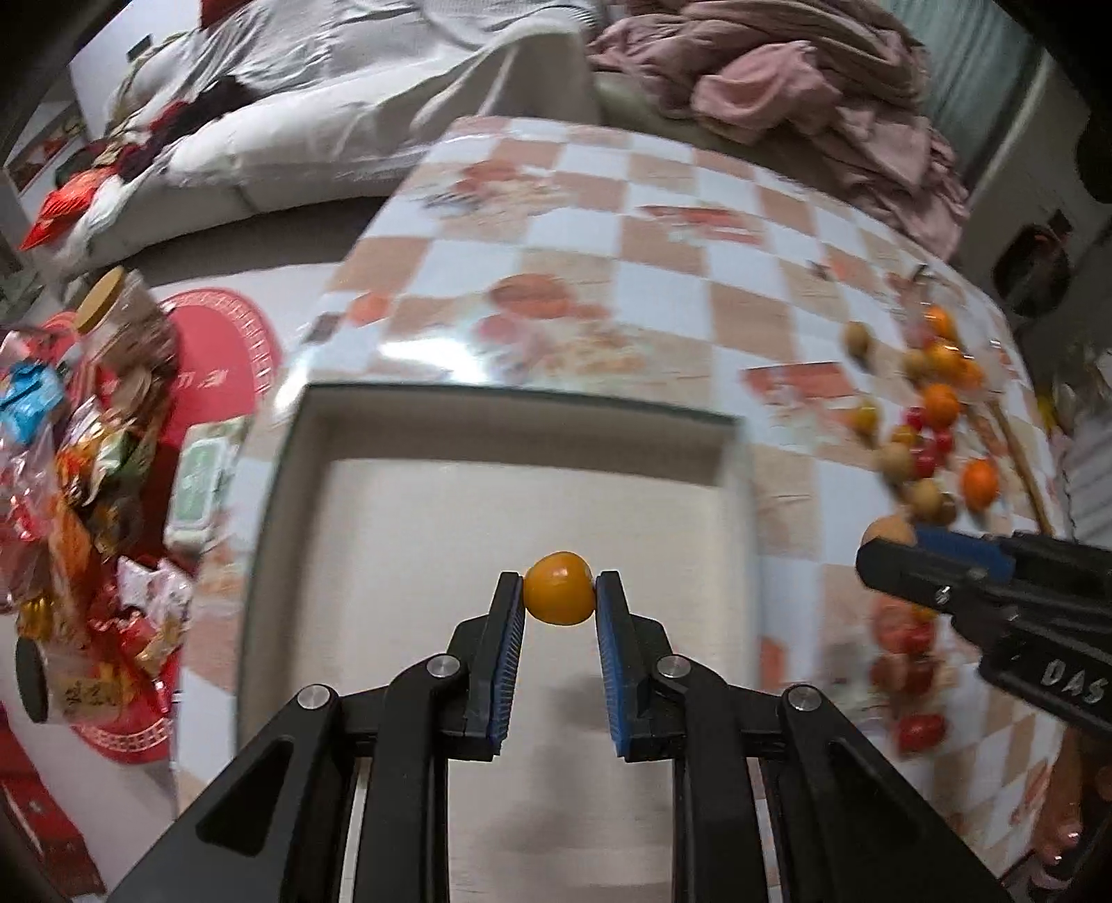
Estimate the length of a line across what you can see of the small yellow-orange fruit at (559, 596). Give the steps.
Actual span: about 2.1 cm
Edge pixels: (555, 553), (562, 626)
Span in the image = sqrt((562 - 555)^2 + (626 - 553)^2) = 73 px
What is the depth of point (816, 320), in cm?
26.7
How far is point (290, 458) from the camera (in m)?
0.17
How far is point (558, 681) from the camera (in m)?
0.17
